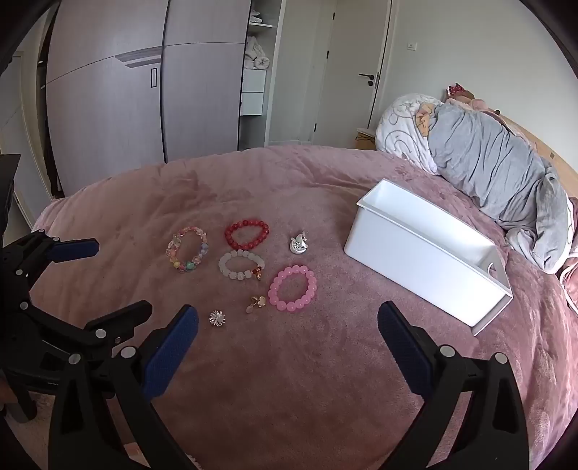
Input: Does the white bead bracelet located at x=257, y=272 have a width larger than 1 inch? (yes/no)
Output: yes
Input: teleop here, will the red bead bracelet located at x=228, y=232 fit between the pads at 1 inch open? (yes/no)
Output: no
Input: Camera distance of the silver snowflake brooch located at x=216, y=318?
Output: 9.5 inches
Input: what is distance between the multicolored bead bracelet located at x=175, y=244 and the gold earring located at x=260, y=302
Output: 6.3 inches
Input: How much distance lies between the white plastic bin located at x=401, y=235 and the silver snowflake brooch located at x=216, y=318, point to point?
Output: 10.4 inches
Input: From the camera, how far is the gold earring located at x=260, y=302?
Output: 10.7 inches
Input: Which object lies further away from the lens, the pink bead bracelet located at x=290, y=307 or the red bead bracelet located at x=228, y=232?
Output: the red bead bracelet
